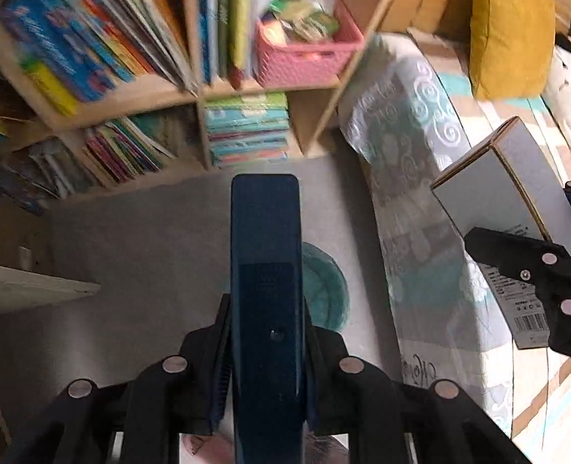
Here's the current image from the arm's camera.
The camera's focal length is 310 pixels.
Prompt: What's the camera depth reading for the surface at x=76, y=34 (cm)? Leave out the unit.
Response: 33.8

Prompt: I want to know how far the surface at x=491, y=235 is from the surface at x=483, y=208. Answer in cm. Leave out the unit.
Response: 1.2

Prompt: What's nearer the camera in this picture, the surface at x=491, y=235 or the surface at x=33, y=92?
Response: surface at x=491, y=235

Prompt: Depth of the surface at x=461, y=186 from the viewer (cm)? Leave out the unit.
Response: 12.6

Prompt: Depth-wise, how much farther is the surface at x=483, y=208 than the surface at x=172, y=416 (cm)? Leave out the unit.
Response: 6.0

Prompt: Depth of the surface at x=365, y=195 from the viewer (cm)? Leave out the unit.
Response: 96.2

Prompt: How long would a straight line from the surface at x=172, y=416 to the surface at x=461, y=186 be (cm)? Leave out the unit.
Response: 14.1

